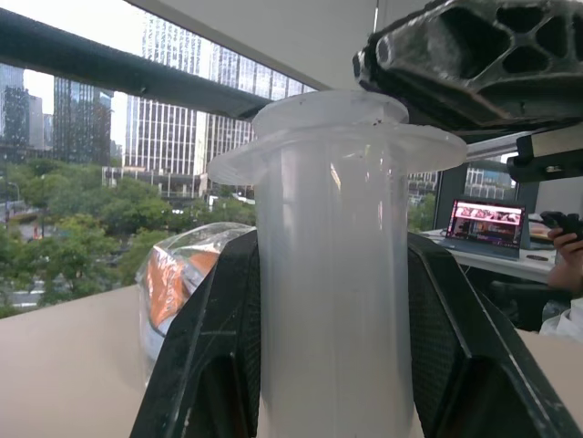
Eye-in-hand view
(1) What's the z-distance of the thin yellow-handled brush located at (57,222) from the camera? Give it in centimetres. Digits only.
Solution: No thin yellow-handled brush visible
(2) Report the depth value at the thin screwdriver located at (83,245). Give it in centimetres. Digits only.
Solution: Not in the image
